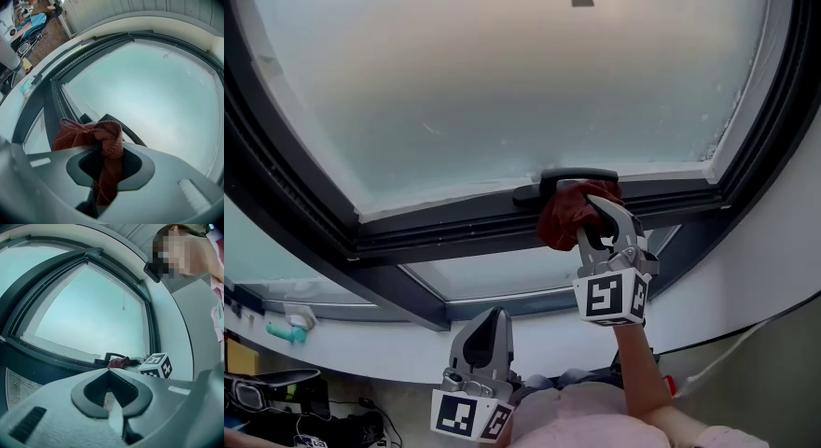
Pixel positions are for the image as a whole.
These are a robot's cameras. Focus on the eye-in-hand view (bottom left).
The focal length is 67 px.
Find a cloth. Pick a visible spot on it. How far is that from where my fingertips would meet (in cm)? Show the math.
Where the fingertips would meet: at (111, 367), depth ≈ 11.0 cm
Cloth: at (117, 362), depth ≈ 25.2 cm
Forward = object depth − fingertip depth = 25.2 − 11.0 = 14.2 cm
Right of the fingertips ≈ 3.6 cm
Down from the fingertips ≈ 5.0 cm
Distance = √(forward² + right² + down²) = √(14.2² + 3.6² + 5.0²) = 15.5 cm
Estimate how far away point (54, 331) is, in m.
0.242
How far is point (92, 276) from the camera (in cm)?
43.3
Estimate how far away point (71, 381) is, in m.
0.064
